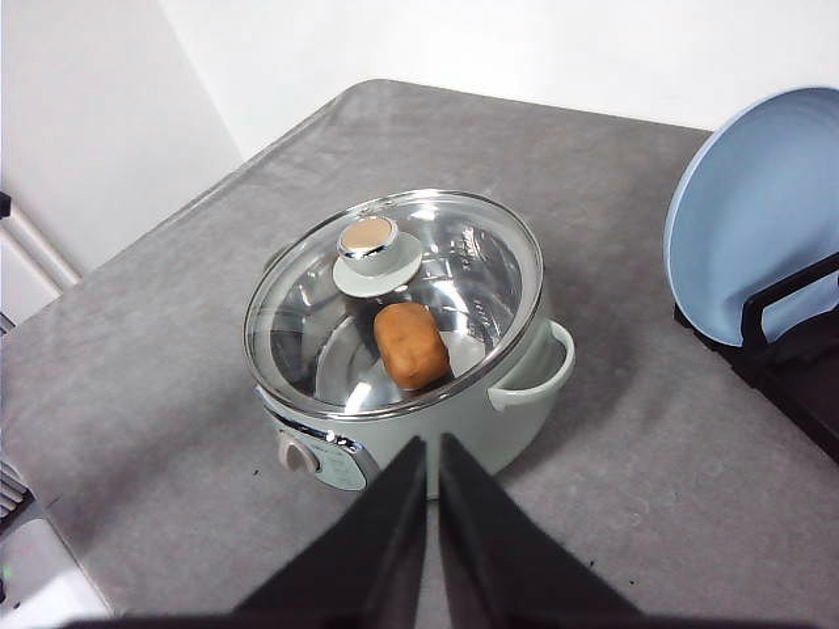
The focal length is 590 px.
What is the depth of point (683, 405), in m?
0.48
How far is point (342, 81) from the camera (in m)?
1.13
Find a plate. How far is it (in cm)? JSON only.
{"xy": [753, 216], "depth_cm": 46.6}
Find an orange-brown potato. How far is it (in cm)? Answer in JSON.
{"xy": [414, 354], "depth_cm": 46.3}
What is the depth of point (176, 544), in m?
0.51
